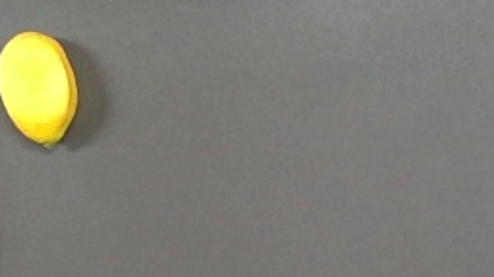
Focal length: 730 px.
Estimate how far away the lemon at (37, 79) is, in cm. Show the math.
Actual span ≈ 8.2 cm
Opposite edges: (37, 32), (37, 142)
Apparent span = 142 - 32 = 110 px
Depth = focal length * actual span / apparent span = 730 * 8.2 / 110 = 54.4 cm
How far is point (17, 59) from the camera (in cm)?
54.5
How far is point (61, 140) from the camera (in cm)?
59.4
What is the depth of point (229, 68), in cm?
58.4
